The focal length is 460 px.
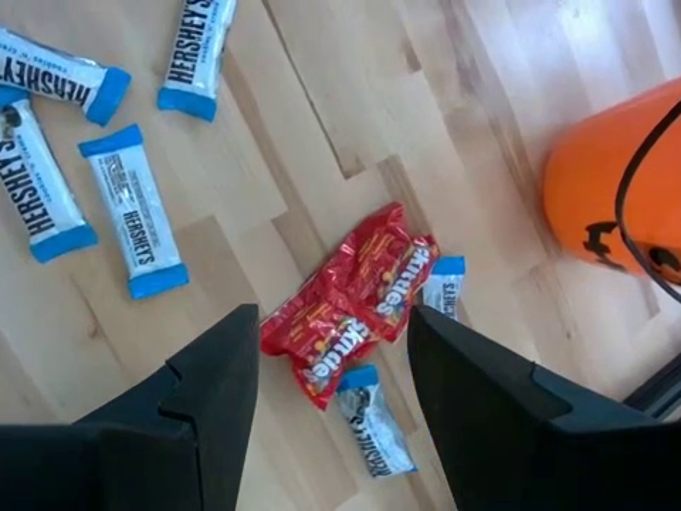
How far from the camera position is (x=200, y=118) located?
0.27 metres

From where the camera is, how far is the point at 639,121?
0.29 m

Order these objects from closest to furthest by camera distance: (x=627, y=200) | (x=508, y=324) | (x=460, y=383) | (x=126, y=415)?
(x=126, y=415)
(x=460, y=383)
(x=627, y=200)
(x=508, y=324)

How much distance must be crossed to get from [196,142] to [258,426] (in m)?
0.18

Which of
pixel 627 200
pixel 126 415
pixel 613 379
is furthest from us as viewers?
pixel 613 379

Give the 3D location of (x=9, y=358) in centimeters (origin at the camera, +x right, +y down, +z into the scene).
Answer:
(-18.3, 5.7, 23.9)

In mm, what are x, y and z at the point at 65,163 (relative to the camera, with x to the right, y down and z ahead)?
(-152, -51, 243)

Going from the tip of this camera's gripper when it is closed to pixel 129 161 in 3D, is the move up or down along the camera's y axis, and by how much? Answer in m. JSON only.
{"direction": "up", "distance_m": 0.071}

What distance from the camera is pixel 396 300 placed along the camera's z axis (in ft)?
1.01

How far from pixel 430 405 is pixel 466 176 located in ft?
0.89

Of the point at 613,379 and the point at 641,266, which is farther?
the point at 613,379

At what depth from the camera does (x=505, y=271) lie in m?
0.36

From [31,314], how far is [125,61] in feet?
0.50

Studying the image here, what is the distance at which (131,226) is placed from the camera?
251 mm

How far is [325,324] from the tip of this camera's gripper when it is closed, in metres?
0.18

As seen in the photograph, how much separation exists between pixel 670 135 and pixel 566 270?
14.9 cm

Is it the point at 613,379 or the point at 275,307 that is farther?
the point at 613,379

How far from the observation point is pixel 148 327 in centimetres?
26.6

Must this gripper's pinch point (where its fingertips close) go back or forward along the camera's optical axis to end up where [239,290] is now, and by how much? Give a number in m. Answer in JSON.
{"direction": "forward", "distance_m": 0.176}

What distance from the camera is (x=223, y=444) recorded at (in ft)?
0.23

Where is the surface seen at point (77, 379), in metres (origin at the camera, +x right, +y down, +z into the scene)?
(-0.151, 0.071, 0.252)

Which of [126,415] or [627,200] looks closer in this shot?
[126,415]

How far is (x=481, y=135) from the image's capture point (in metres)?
0.35

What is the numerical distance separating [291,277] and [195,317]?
0.214ft

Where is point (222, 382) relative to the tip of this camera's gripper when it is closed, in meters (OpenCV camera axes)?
(-0.019, 0.001, -0.041)

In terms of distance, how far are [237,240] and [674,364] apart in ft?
1.33

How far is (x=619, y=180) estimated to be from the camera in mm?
294
